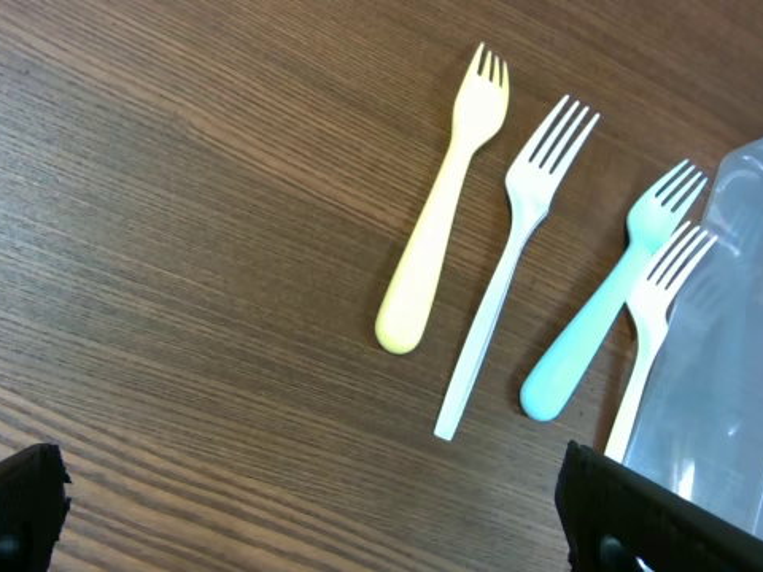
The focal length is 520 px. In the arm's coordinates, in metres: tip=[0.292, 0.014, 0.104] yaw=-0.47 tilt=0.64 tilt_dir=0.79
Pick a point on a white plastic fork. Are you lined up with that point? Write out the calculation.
White plastic fork: at (674, 261)
Going straight down, the gripper lands at: (244, 412)
Gap right in the image ~ 0.224 m
Gap up in the image ~ 0.076 m
Image right, in the arm's axes = (cos(yaw), sin(yaw)) = (cos(-0.47), sin(-0.47)) = (0.892, -0.453)
Image up, in the arm's axes = (-sin(yaw), cos(yaw)) = (0.453, 0.892)
Move = gap right * image right + gap up * image up = 0.224 * (0.892, -0.453) + 0.076 * (0.453, 0.892) = (0.234, -0.034) m
Target = tip + move = (0.292, 0.014) + (0.234, -0.034) = (0.526, -0.020) m
Length of the move = sqrt(0.234**2 + (-0.034)**2) = 0.236 m
Lined up (within 0.02 m)? 0.236 >= 0.02, so no
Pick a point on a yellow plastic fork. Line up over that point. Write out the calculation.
Yellow plastic fork: at (480, 104)
Going straight down, the gripper lands at: (244, 412)
Gap right in the image ~ 0.107 m
Gap up in the image ~ 0.143 m
Image right, in the arm's axes = (cos(yaw), sin(yaw)) = (cos(-0.47), sin(-0.47)) = (0.892, -0.453)
Image up, in the arm's axes = (-sin(yaw), cos(yaw)) = (0.453, 0.892)
Move = gap right * image right + gap up * image up = 0.107 * (0.892, -0.453) + 0.143 * (0.453, 0.892) = (0.160, 0.079) m
Target = tip + move = (0.292, 0.014) + (0.160, 0.079) = (0.452, 0.093) m
Length of the move = sqrt(0.160**2 + 0.079**2) = 0.178 m
Lined up to begin with (within 0.02 m)? 0.178 >= 0.02, so no
